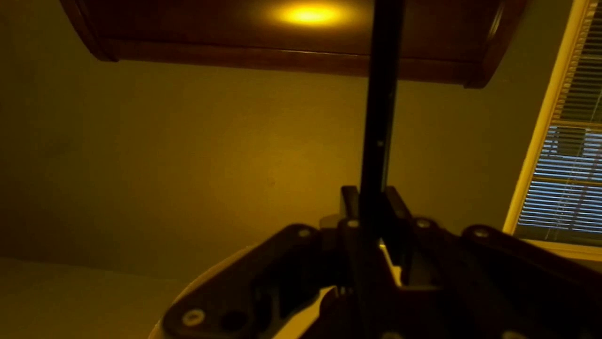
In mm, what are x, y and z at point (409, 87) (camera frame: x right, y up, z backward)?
(454, 353, -1469)

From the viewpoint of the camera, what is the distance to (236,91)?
153.1cm

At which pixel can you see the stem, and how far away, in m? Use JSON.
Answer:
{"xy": [382, 93], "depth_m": 0.130}

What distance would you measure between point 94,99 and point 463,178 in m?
1.766

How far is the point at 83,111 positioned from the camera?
1.663 m

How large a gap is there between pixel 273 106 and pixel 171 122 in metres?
0.499

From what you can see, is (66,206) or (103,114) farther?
(66,206)

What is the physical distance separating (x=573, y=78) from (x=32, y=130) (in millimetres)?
2508

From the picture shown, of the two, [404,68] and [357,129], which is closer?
[404,68]

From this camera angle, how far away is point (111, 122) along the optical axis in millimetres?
1666

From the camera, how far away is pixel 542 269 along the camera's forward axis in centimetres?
10.0

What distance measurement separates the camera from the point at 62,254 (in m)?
2.020

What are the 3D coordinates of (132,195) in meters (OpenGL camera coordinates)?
(-0.892, -0.128, -1.803)

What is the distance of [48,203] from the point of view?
189.7 centimetres

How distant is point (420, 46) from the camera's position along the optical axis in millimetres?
1289

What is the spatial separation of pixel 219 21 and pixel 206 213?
3.101 ft

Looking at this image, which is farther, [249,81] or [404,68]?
[249,81]

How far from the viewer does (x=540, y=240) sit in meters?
1.717
